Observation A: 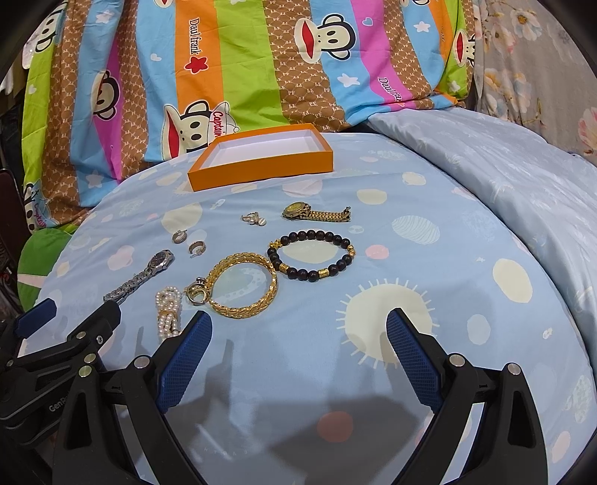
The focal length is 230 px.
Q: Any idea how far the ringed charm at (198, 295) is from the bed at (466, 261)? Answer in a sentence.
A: The vector from the ringed charm at (198, 295) to the bed at (466, 261) has a length of 232 mm.
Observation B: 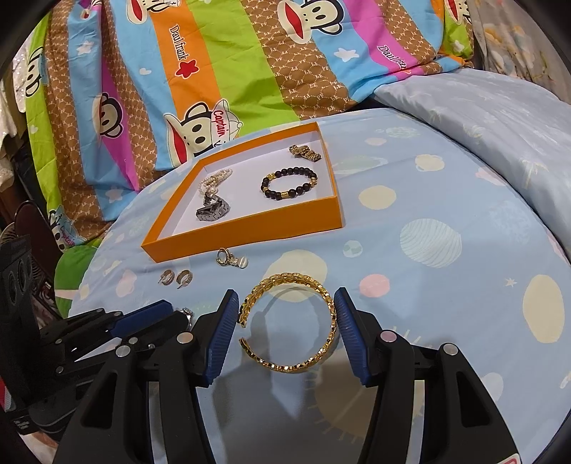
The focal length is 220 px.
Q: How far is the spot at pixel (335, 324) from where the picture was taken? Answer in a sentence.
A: The spot at pixel (335, 324) sits 114 mm from the camera.
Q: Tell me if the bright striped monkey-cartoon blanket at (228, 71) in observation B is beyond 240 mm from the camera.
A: Yes.
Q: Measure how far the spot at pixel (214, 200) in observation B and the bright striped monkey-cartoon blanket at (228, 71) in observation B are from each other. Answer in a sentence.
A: The direct distance between the spot at pixel (214, 200) in observation B and the bright striped monkey-cartoon blanket at (228, 71) in observation B works out to 439 mm.
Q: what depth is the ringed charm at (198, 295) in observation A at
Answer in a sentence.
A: The estimated depth of the ringed charm at (198, 295) in observation A from the camera is 170 mm.
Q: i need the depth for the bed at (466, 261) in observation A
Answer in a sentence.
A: The camera is separated from the bed at (466, 261) in observation A by 168 mm.
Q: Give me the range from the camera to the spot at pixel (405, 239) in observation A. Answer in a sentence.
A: The estimated depth of the spot at pixel (405, 239) in observation A from the camera is 196 mm.
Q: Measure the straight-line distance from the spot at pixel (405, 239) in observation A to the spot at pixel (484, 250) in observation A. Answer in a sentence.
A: The direct distance between the spot at pixel (405, 239) in observation A and the spot at pixel (484, 250) in observation A works out to 88 mm.
